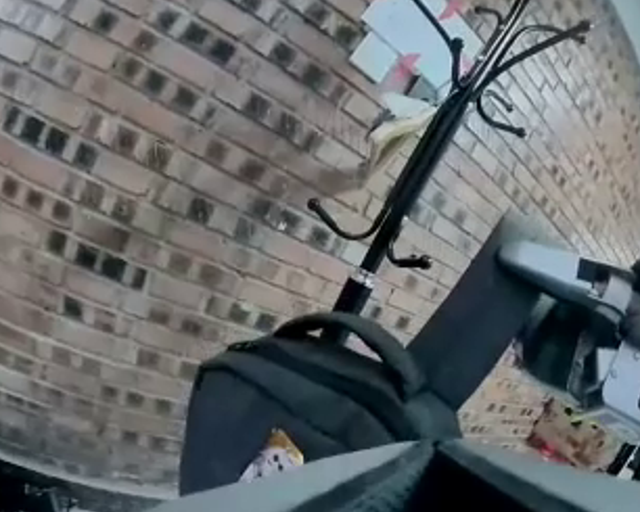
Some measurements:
Q: I need to know if the surface at 362,88 is closer than 0.3 metres to the camera. (Y/N)
A: N.
Q: For this image, is the surface at 237,312 less than 1 metre away from the camera? (Y/N)
A: Y.
Q: Report the depth value at the surface at 615,224.
A: 1.144 metres.
Q: Please estimate how far the surface at 254,295 lies from the surface at 362,88.
A: 0.535 metres.
Q: For this image, determine the depth of the surface at 254,295.
A: 0.762 metres.
